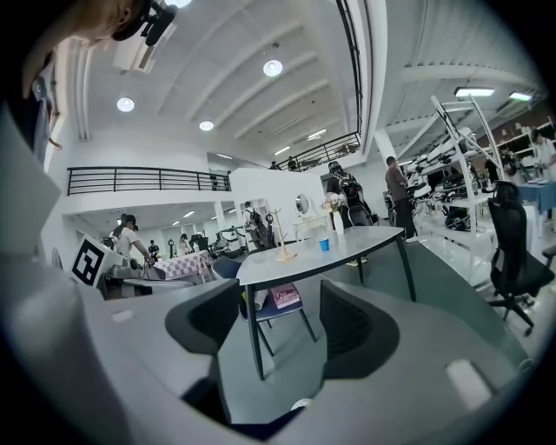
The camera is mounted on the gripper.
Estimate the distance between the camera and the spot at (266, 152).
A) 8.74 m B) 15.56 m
A)
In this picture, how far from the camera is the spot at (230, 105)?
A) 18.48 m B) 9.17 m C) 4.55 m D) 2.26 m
C)
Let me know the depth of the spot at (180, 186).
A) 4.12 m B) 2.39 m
A)
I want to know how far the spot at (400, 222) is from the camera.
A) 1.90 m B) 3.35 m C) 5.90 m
A)
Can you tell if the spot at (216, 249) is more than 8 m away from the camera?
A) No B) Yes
A)
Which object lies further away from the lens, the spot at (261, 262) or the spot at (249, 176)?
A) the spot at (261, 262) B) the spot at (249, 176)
B)
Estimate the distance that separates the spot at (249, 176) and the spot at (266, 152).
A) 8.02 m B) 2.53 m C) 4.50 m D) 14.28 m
C)
